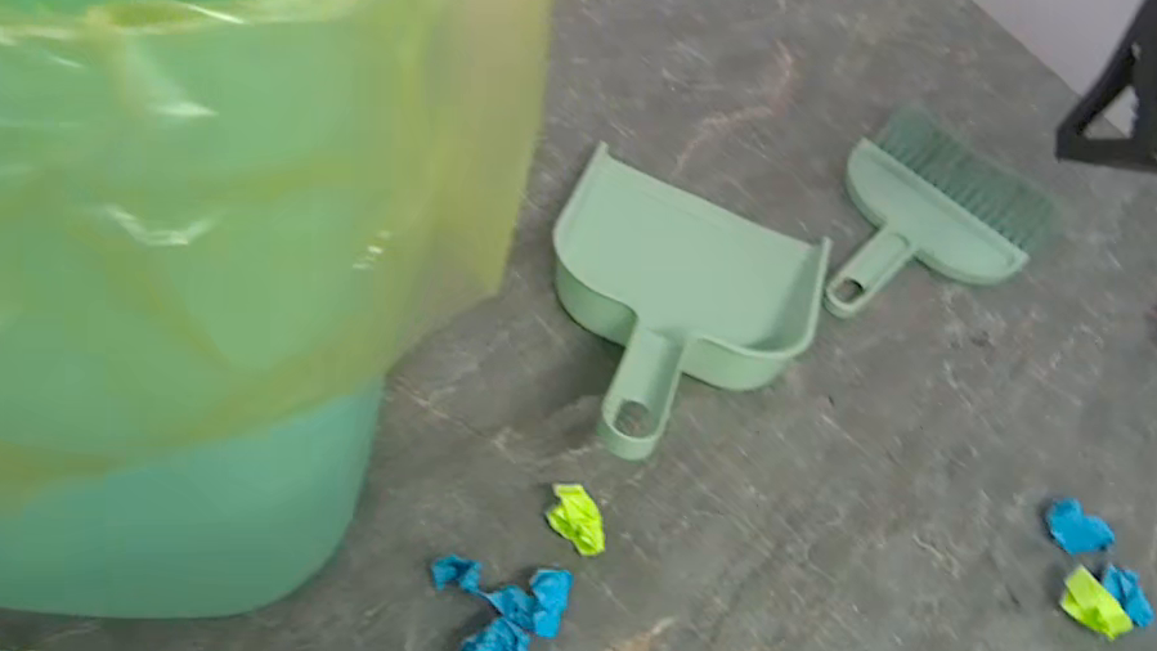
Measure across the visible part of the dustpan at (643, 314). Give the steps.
Actual size ≈ 11.7 cm
Edges: (556, 275), (777, 374)
Size in pixels = √((777 − 556)² + (374 − 275)²) = 242 px
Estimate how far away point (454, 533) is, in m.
0.363
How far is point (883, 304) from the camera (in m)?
0.494
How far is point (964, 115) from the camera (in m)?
0.628
